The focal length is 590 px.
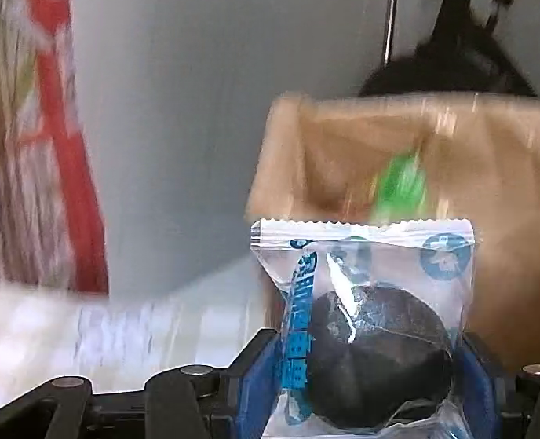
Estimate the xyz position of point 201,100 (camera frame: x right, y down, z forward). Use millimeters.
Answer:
(-159, -264, 1305)

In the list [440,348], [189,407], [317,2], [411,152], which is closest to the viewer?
[189,407]

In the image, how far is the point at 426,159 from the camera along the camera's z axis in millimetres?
390

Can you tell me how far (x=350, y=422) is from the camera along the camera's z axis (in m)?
0.129

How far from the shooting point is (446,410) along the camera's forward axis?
0.127m

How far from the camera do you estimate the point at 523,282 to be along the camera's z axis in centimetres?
20.7

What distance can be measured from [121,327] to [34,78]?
0.345 meters

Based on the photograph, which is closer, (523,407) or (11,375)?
(523,407)

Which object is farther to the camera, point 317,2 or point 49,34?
point 317,2

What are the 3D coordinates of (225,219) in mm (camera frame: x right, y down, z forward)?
(-111, 0, 1467)

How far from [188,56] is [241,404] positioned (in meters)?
1.209

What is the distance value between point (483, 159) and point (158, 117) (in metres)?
0.945

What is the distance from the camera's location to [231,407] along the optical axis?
4.09 inches

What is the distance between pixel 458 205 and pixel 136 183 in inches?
37.44

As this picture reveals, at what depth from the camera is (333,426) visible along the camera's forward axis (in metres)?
0.130

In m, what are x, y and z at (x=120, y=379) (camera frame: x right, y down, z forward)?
(-0.126, 0.131, 0.465)

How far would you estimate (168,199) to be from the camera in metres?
1.323

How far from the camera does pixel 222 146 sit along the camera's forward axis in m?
1.386

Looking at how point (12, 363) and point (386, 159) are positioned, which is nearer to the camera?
point (386, 159)

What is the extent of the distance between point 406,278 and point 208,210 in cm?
129.2

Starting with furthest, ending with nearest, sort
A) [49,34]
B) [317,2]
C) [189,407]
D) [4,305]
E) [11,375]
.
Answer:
[317,2]
[49,34]
[4,305]
[11,375]
[189,407]

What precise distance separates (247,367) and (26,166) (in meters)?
0.634

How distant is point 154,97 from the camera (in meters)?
1.211
